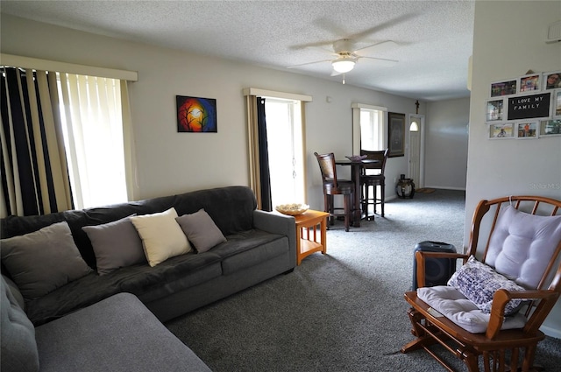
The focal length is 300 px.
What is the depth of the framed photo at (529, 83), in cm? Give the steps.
Edges: (518, 83), (540, 83)
True size ≈ 13.8 cm
Apparent size = 540 − 518 = 22 px
Depth = focal length × true size / apparent size = 300 × 13.8 / 22 = 188.2 cm
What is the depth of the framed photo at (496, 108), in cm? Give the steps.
Edges: (495, 99), (495, 121)
True size ≈ 15.1 cm
Apparent size = 121 − 99 = 22 px
Depth = focal length × true size / apparent size = 300 × 15.1 / 22 = 205.9 cm
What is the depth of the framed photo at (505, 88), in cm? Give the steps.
Edges: (490, 90), (516, 86)
True size ≈ 18.0 cm
Apparent size = √((516 − 490)² + (90 − 86)²) = 26 px
Depth = focal length × true size / apparent size = 300 × 18.0 / 26 = 207.7 cm
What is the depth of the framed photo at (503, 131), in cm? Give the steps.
Edges: (488, 131), (514, 130)
True size ≈ 17.4 cm
Apparent size = √((514 − 488)² + (131 − 130)²) = 26 px
Depth = focal length × true size / apparent size = 300 × 17.4 / 26 = 200.8 cm
